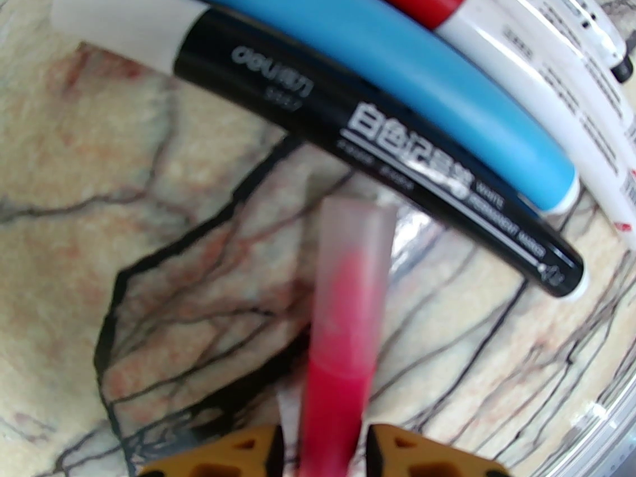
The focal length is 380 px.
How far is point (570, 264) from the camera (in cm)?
8.0
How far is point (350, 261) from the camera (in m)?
0.072
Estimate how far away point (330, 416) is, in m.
0.081
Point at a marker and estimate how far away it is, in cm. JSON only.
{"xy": [143, 22], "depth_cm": 4.9}
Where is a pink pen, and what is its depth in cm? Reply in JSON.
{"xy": [357, 229], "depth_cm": 7.1}
